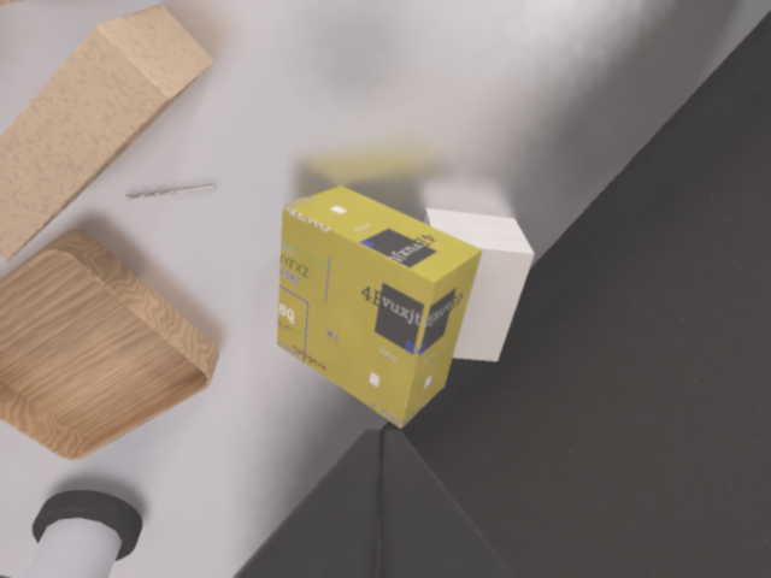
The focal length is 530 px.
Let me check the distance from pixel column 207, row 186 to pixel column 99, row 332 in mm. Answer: 145 millimeters
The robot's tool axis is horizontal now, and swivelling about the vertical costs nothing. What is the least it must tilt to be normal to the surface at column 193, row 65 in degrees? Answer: 0 deg
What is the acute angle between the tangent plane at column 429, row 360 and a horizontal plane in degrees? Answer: 50 deg
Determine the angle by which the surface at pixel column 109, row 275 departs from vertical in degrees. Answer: 0 deg
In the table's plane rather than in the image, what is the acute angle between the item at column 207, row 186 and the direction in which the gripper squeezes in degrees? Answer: 9 deg
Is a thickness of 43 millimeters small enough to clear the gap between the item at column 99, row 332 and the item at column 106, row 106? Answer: no
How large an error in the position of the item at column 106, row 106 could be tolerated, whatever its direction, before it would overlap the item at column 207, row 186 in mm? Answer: 17 millimeters
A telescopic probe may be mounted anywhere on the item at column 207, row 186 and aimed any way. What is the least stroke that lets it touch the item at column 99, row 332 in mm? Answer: 38 millimeters
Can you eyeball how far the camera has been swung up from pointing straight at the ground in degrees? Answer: 34 deg
